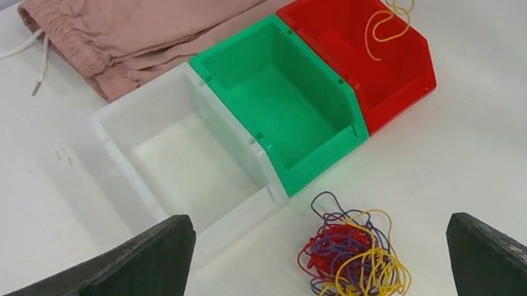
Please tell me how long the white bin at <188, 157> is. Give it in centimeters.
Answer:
18.5 cm.
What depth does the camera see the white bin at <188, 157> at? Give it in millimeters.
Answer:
514 mm.
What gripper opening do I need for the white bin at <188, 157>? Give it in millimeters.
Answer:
117 mm.
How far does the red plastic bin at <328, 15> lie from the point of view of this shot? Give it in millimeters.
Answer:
588 mm.
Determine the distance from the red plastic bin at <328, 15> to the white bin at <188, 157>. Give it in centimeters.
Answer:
26.0 cm.
